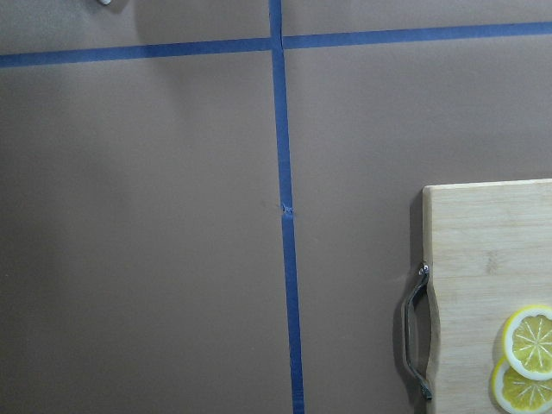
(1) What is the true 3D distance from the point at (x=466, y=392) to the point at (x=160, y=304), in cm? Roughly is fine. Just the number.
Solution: 27
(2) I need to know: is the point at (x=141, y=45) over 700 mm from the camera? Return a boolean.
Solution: false
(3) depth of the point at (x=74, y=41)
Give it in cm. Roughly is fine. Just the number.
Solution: 32
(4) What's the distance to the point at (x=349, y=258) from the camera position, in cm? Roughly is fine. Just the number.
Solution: 34
